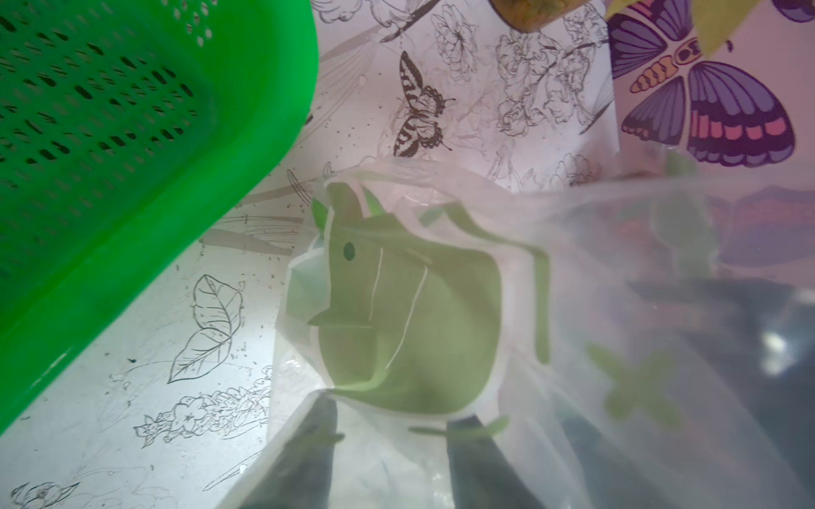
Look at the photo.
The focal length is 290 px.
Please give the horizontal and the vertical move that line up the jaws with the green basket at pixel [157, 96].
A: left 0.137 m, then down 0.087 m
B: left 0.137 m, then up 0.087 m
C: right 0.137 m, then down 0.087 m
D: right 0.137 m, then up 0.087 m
B
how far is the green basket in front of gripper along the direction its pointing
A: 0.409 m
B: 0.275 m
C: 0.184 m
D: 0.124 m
D
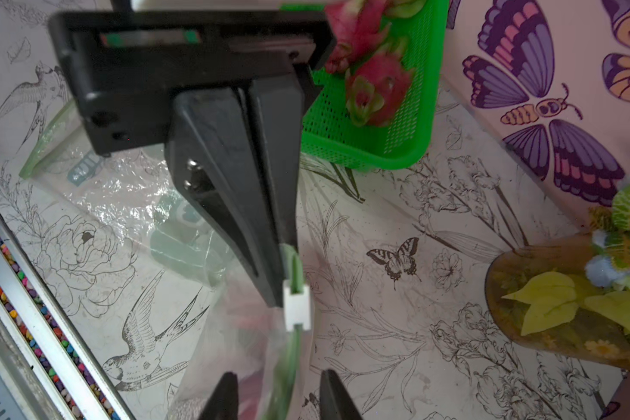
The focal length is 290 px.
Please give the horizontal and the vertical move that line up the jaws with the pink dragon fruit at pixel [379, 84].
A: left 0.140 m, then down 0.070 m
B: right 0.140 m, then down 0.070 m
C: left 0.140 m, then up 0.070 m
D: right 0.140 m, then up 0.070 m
D
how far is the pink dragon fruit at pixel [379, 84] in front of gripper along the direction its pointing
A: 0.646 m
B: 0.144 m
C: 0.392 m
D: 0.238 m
C
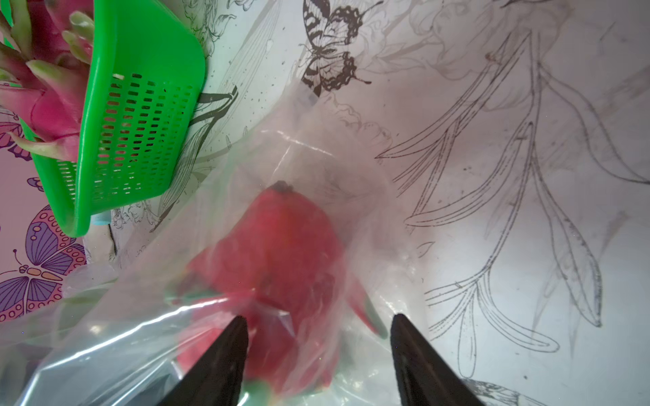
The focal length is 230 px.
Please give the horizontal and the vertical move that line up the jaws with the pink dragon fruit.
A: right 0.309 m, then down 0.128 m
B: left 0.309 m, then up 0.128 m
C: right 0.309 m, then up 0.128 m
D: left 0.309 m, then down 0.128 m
B
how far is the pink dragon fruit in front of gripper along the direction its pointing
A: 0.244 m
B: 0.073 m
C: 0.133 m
A
